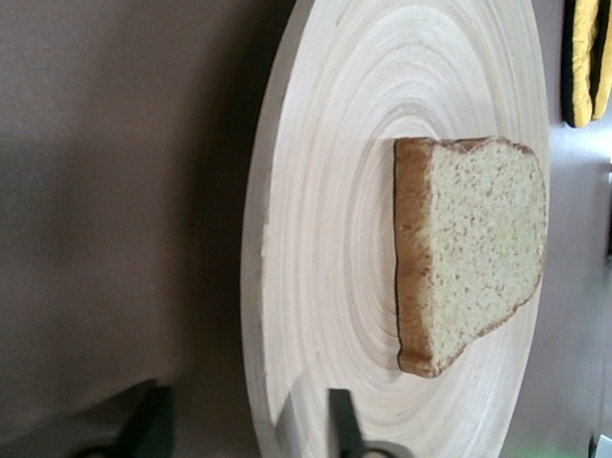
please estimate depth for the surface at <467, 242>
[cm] 27.6 cm.
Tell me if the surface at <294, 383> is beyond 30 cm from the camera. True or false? False.
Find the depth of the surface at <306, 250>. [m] 0.176 m.
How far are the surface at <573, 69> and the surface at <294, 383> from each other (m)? 0.568 m.
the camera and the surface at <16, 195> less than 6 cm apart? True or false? False.
